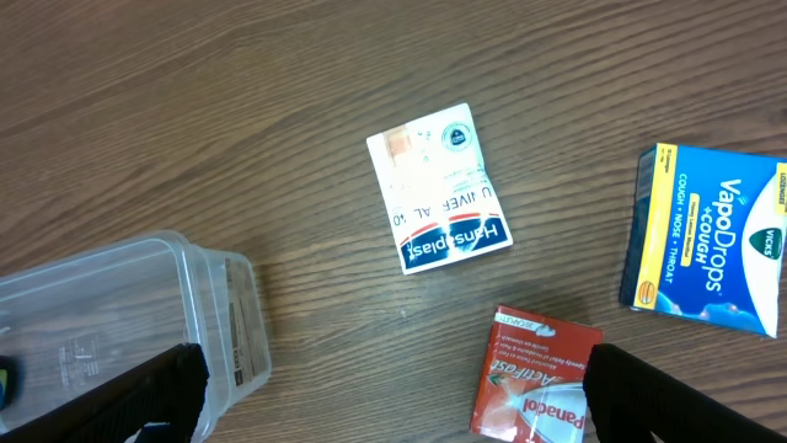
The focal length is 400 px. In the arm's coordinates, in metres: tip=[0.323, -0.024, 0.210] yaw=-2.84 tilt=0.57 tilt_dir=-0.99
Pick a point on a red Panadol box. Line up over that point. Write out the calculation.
Red Panadol box: pixel (531, 405)
Where the gripper would land: (441, 297)
Offset right in the picture ≈ 0.060 m
Offset up in the picture ≈ -0.067 m
Picture right, in the arm's axes = (cos(yaw), sin(yaw)) = (cos(-2.84), sin(-2.84)) = (-0.955, -0.297)
Picture up, in the arm's axes = (-sin(yaw), cos(yaw)) = (0.297, -0.955)
Move = offset right × picture right + offset up × picture up = 0.060 × (-0.955, -0.297) + (-0.067) × (0.297, -0.955) = (-0.077, 0.046) m
Goal = tip + move = (0.323, -0.024) + (-0.077, 0.046) = (0.246, 0.022) m
Distance to move = √((-0.077)² + 0.046²) = 0.090 m
Already lined up (within 0.02 m)? 0.090 ≥ 0.02, so no
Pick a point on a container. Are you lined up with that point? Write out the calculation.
Container: pixel (151, 293)
Where the gripper would land: (441, 297)
Offset right in the picture ≈ -0.263 m
Offset up in the picture ≈ -0.002 m
Picture right, in the arm's axes = (cos(yaw), sin(yaw)) = (cos(-2.84), sin(-2.84)) = (-0.955, -0.297)
Picture up, in the arm's axes = (-sin(yaw), cos(yaw)) = (0.297, -0.955)
Move = offset right × picture right + offset up × picture up = -0.263 × (-0.955, -0.297) + (-0.002) × (0.297, -0.955) = (0.251, 0.080) m
Goal = tip + move = (0.323, -0.024) + (0.251, 0.080) = (0.574, 0.056) m
Distance to move = √(0.251² + 0.080²) = 0.263 m
Lined up (within 0.02 m)? 0.263 ≥ 0.02, so no
